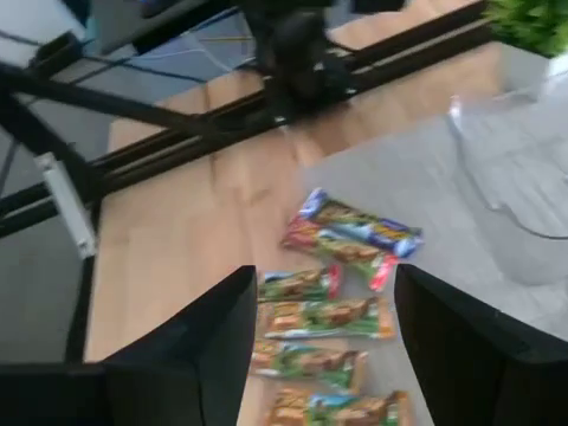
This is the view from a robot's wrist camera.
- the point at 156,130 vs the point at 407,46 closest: point at 407,46
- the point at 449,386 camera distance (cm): 7.5
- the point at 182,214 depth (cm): 55.9
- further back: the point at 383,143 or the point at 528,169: point at 383,143
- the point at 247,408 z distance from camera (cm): 36.9
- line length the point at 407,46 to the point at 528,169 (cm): 28.6
